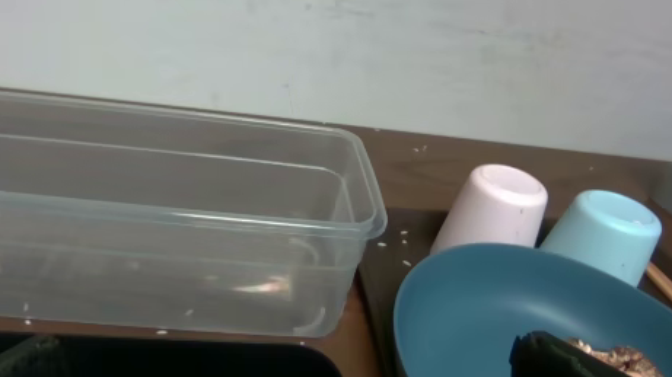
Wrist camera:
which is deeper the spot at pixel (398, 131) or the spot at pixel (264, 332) The spot at pixel (398, 131) is the more distant one.
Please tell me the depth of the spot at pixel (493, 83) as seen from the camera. It's roughly 61.6 centimetres from the lens.
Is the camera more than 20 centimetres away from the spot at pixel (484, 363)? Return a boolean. true
